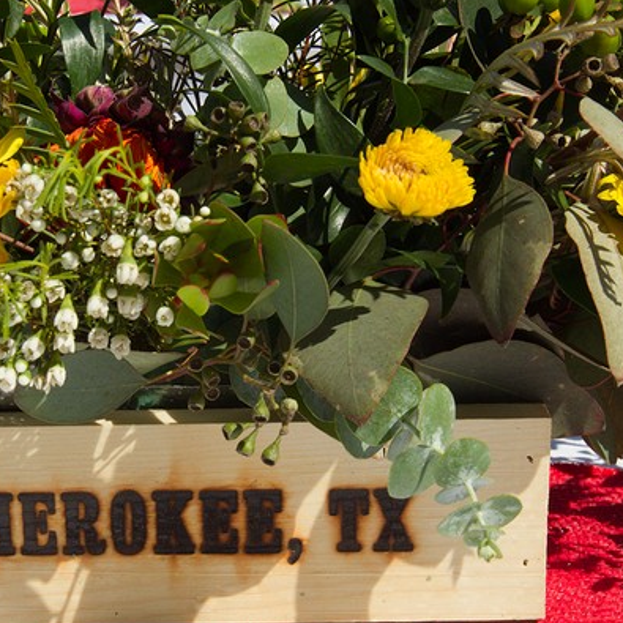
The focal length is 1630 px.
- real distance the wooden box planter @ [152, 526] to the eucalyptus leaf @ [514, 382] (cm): 16.7
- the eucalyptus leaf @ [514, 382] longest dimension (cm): 8.3
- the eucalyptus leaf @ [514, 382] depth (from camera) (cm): 70.0
